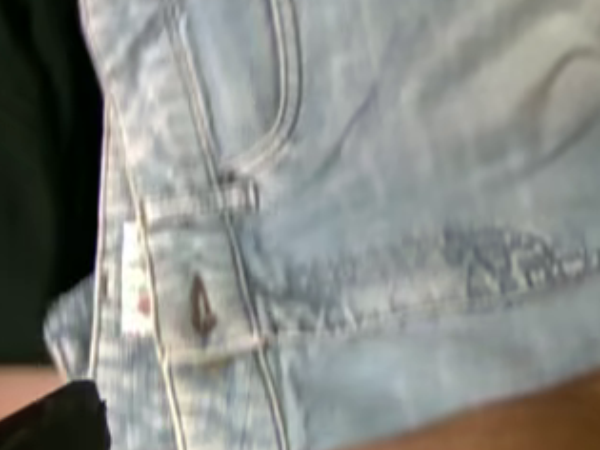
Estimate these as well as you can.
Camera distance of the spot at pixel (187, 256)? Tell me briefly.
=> From the viewpoint of this photo, the spot at pixel (187, 256) is 0.280m away.
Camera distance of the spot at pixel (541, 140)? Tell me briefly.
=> From the viewpoint of this photo, the spot at pixel (541, 140) is 0.268m away.
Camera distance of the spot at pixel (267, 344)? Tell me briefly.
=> From the viewpoint of this photo, the spot at pixel (267, 344) is 0.261m away.
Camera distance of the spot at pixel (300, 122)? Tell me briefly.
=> From the viewpoint of this photo, the spot at pixel (300, 122) is 0.289m away.
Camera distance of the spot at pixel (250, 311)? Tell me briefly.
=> From the viewpoint of this photo, the spot at pixel (250, 311) is 0.266m away.
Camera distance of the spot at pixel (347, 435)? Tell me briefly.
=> From the viewpoint of this photo, the spot at pixel (347, 435) is 0.260m away.
